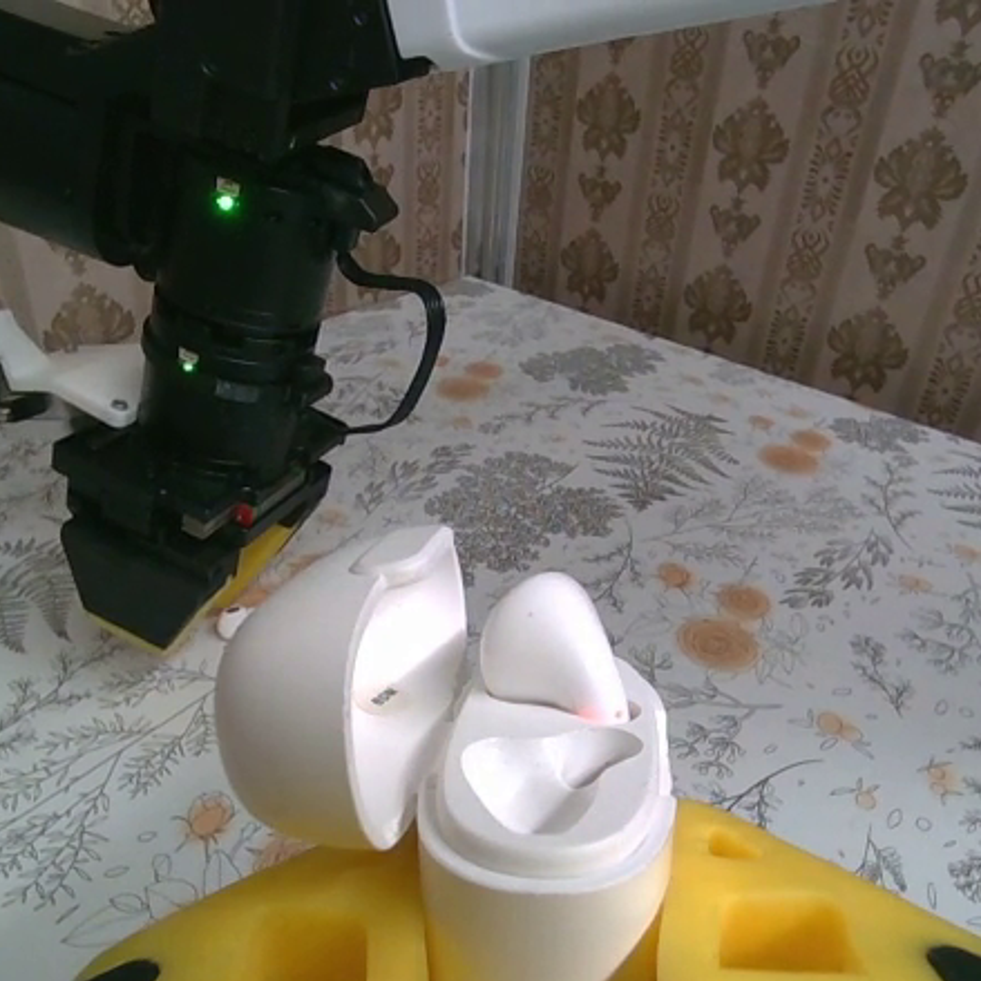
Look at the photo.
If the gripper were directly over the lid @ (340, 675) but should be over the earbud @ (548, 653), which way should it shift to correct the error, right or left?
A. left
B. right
B
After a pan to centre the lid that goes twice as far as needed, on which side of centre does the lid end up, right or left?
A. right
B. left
A
